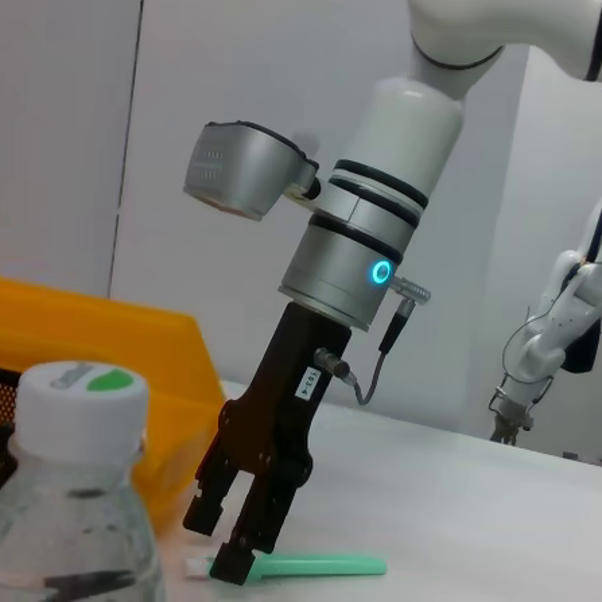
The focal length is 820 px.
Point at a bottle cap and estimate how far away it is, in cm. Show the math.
Position in the image: (81, 410)
Edge pixels: (17, 408), (146, 416)
Apparent size = √((146 − 17)² + (416 − 408)²) = 129 px
Physical size ≈ 3.0 cm
Distance from the camera = focal length × physical size / apparent size = 820 × 3.0 / 129 = 19.1 cm
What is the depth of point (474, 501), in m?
0.614
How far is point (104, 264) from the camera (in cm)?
86.3
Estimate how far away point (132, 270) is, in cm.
86.8
